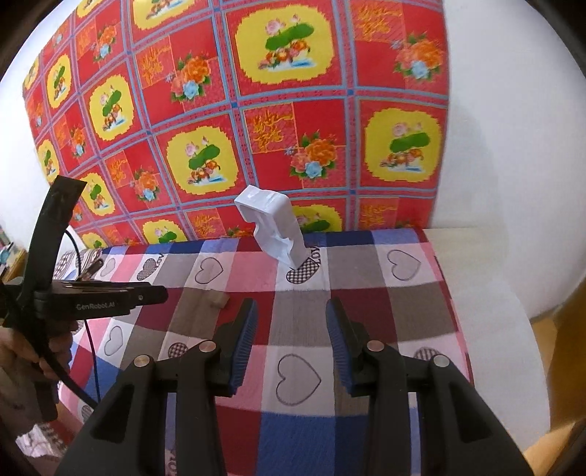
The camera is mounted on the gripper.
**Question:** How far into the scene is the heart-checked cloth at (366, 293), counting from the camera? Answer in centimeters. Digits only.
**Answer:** 27

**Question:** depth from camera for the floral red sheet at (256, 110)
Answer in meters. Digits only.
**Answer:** 0.25

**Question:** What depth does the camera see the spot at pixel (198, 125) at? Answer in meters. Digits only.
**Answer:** 0.26

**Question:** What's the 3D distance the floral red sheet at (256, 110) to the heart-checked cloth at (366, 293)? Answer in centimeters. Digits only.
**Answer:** 27

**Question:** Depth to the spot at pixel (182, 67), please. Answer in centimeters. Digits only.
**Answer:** 20

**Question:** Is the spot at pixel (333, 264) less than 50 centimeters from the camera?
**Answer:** Yes.

